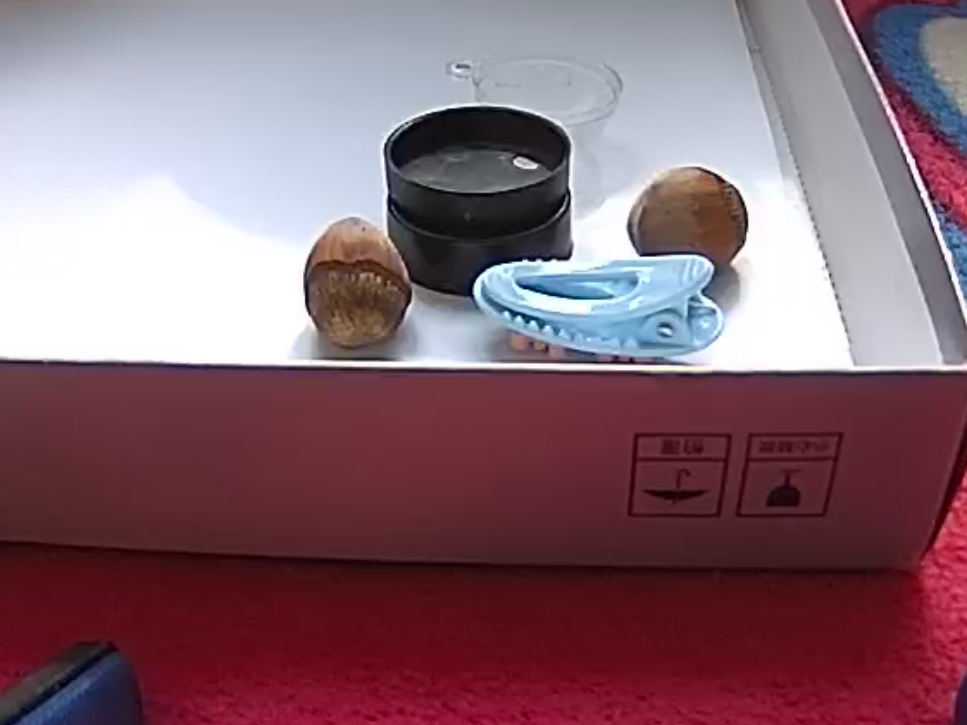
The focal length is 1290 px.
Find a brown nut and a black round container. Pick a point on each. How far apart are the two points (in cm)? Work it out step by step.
Brown nut: pixel (683, 212), depth ≈ 21.7 cm
Black round container: pixel (473, 181), depth ≈ 22.6 cm
Difference across the image ≈ 3.7 cm
Depth difference = 22.6 - 21.7 = 0.9 cm
Total distance = √(difference across the image² + depth difference²) = √(3.7² + 0.9²) = 3.8 cm
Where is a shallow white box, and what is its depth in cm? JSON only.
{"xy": [176, 81], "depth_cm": 28.6}
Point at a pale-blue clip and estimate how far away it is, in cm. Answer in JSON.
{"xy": [645, 307], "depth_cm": 19.7}
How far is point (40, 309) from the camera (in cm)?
21.6
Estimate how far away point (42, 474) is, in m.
0.160
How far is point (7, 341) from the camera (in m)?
0.207
